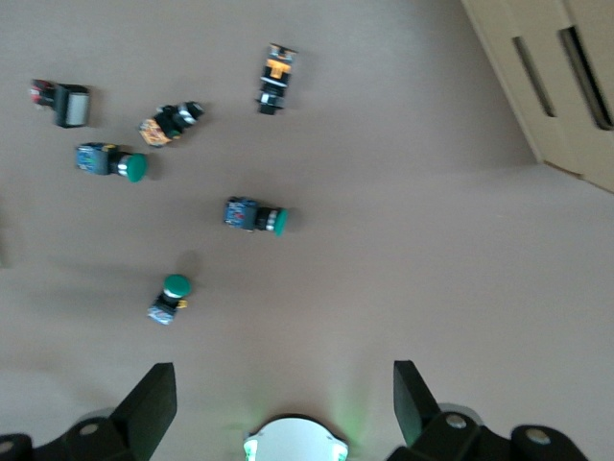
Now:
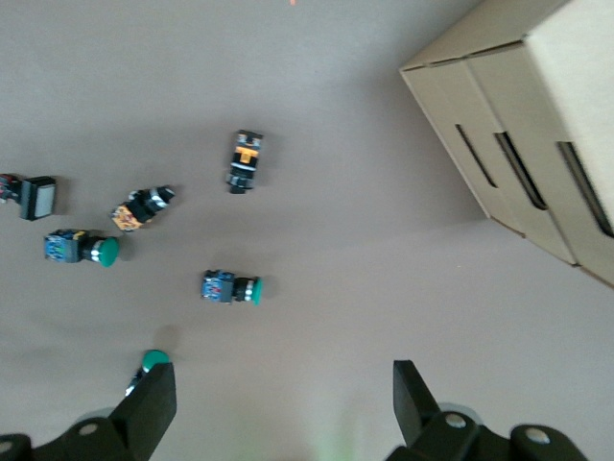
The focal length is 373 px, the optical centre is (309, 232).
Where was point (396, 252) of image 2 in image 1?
[431, 193]
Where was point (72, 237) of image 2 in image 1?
[101, 149]
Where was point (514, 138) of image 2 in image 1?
[583, 32]
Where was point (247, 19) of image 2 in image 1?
out of view
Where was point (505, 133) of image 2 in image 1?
[572, 29]
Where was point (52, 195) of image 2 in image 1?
[85, 105]
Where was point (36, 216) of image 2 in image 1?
[69, 124]
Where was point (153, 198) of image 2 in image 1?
[180, 112]
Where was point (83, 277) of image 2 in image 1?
[111, 191]
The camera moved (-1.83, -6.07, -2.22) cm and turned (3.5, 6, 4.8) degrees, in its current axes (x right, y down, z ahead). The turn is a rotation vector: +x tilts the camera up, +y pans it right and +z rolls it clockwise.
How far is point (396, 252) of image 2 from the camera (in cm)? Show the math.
Match in image 1: (431, 193)
Lens distortion: small
With the camera's turn undone = (431, 193) rotated by (-3.5, -6, -4.8) degrees = (386, 209)
Shift in y = 209 - 252 = -43 px
Pixels from centre = 209 - 232 = -23 px
Depth = (focal length · move down - pixels from centre · move ahead) / shift = (373 · (-6.07) - (-23) · (-2.22)) / (-43) = (-2264.11 - 51.06) / (-43) = -2315.17 / (-43) = 53.8 cm
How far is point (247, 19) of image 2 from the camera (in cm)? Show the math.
Match in image 1: out of view, so can't triangulate
Depth by eye ≈ 41.8 cm
